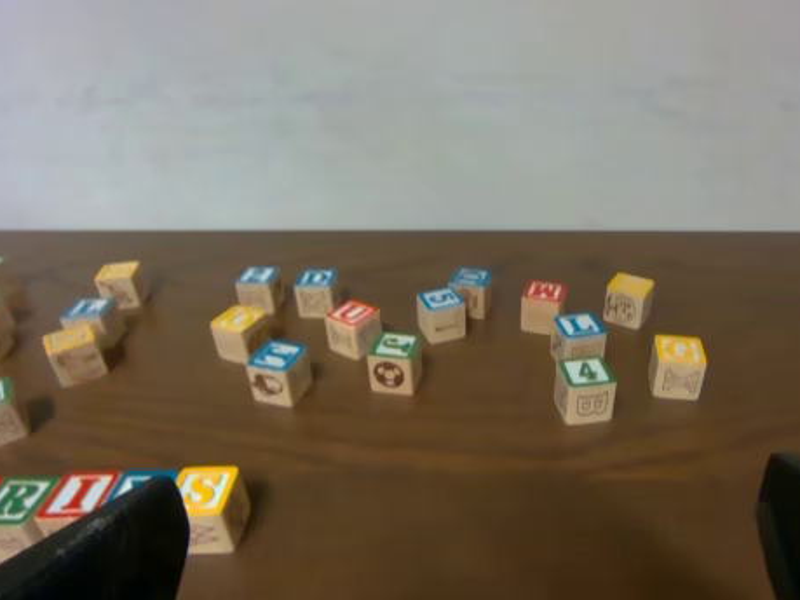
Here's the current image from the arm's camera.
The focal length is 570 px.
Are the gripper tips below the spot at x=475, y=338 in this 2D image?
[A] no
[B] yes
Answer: [B]
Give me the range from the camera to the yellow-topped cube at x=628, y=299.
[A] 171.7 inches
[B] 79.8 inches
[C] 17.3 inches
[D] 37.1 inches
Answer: [C]
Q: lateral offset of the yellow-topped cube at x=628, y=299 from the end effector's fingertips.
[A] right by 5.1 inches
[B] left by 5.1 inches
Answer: [A]
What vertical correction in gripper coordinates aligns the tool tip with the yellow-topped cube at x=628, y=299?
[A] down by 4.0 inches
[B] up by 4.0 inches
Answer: [A]
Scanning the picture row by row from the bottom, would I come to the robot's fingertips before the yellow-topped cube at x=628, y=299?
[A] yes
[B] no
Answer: [A]
